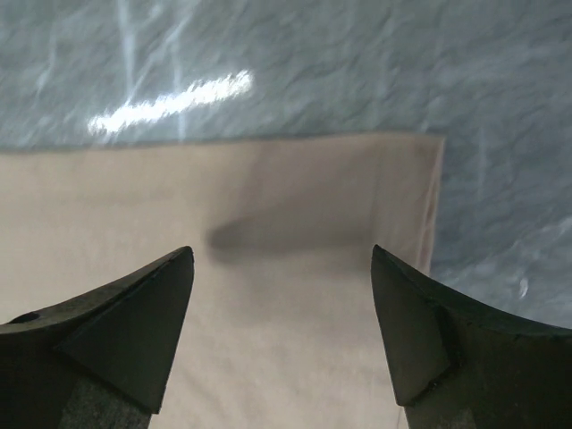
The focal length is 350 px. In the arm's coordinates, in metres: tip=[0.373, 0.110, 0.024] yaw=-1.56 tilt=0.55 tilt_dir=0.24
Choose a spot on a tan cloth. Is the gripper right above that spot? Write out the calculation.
Tan cloth: at (281, 218)
Going straight down, the gripper lands at: (285, 245)
Offset right in the image: about -0.002 m
Offset up in the image: about 0.013 m
Image right, in the arm's axes = (cos(yaw), sin(yaw)) = (cos(-1.56), sin(-1.56)) = (0.011, -1.000)
Image up, in the arm's axes = (-sin(yaw), cos(yaw)) = (1.000, 0.011)
Move = offset right * image right + offset up * image up = -0.002 * (0.011, -1.000) + 0.013 * (1.000, 0.011) = (0.013, 0.002) m
New position = tip + move = (0.373, 0.110) + (0.013, 0.002) = (0.386, 0.112) m
Length of the move = sqrt(0.013^2 + 0.002^2) = 0.013 m
Lined up (within 0.02 m)? 0.013 < 0.02, so yes
